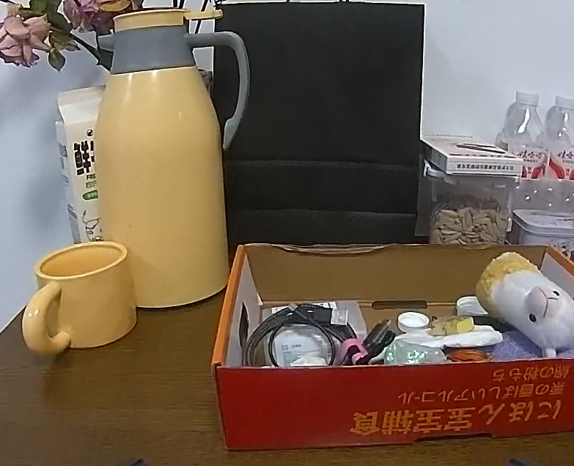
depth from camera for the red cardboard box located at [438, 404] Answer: 33.1 cm
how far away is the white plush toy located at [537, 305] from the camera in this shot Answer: 37.4 cm
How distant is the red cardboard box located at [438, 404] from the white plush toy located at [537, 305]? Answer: 11.5 cm
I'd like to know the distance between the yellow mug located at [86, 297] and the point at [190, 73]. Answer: 24.1 cm
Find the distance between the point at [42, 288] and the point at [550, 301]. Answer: 42.1 cm
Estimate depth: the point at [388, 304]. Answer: 55.1 cm
